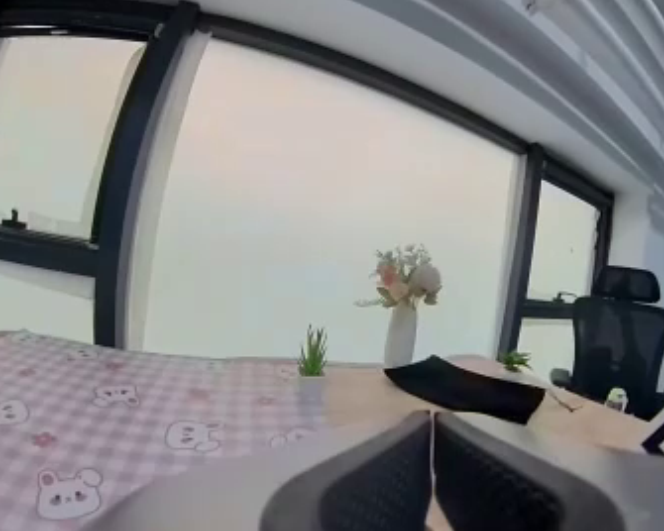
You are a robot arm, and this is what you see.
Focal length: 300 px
* **pixel (645, 228) distance from lens (centimeters):** 122.2
* **3D distance between pixel (597, 66) and pixel (270, 104) (centimeters):** 136.0
* **depth at pixel (597, 367) (centimeters):** 99.9
